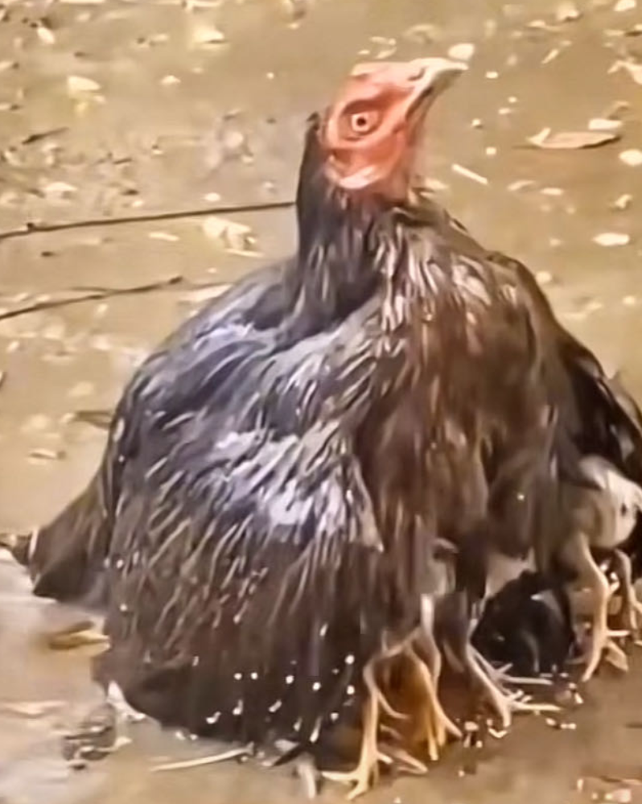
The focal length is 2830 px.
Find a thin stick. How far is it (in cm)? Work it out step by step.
Pixel: (203, 760)
Opposite edges: (151, 771), (250, 749)
Size in the image = sqrt((250 - 151)**2 + (771 - 749)**2) = 101 px
Real size ~ 4.4 cm
Distance from the camera = focal length * real size / size in the image = 2830 * 4.4 / 101 = 123.3 cm
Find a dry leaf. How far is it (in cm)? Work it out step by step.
Pixel: (571, 139)
Opposite edges: (528, 141), (619, 138)
Size in the image = sqrt((619 - 528)**2 + (141 - 138)**2) = 91 px
Real size ~ 4.1 cm
Distance from the camera = focal length * real size / size in the image = 2830 * 4.1 / 91 = 127.5 cm
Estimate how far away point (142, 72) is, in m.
1.292
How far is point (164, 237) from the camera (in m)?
1.284
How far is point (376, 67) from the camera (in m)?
1.245
